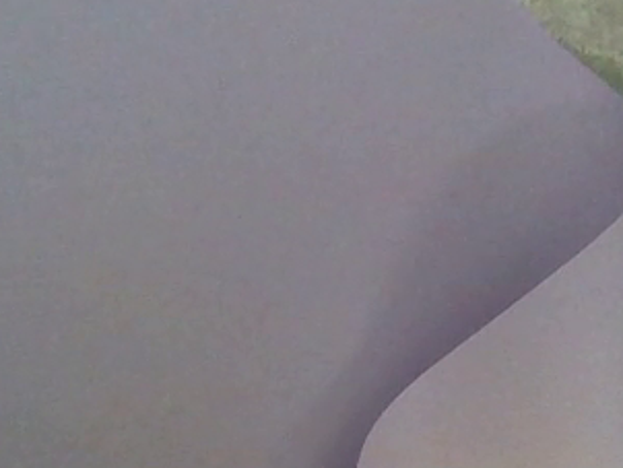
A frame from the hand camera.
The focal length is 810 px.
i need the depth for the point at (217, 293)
9.6 centimetres from the camera.
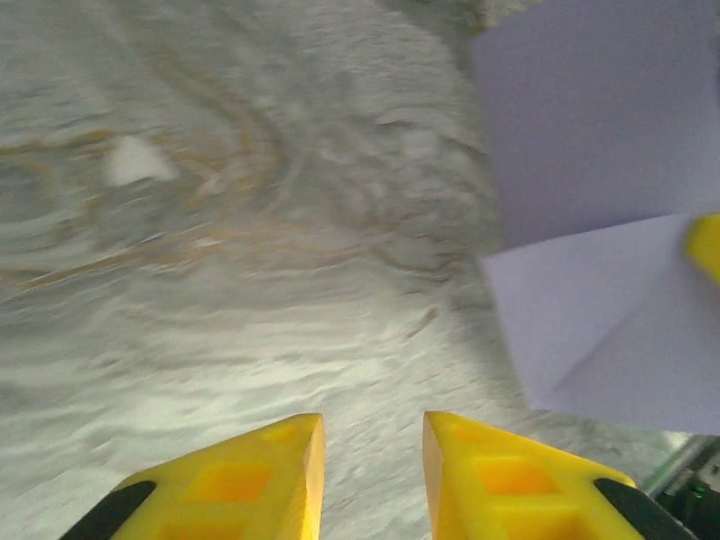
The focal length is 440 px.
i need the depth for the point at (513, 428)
27.0 centimetres from the camera.
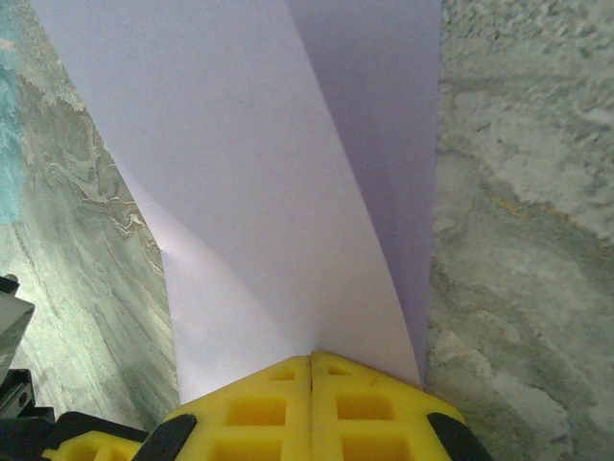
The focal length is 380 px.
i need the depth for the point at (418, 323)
7.5 centimetres from the camera.
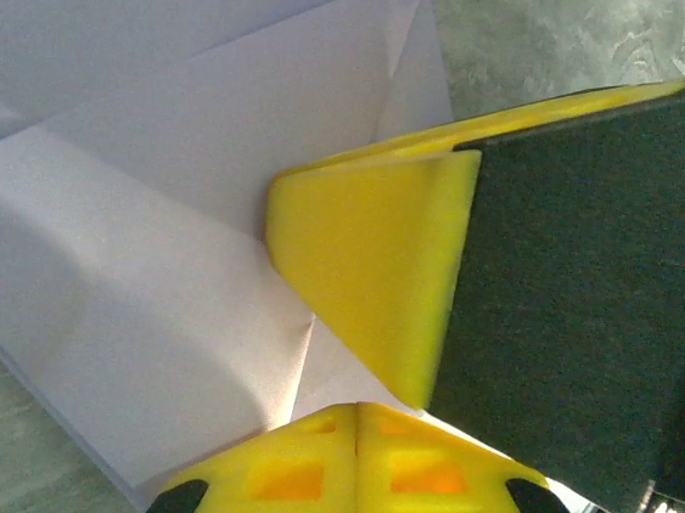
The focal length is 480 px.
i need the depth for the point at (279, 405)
9.9 centimetres from the camera.
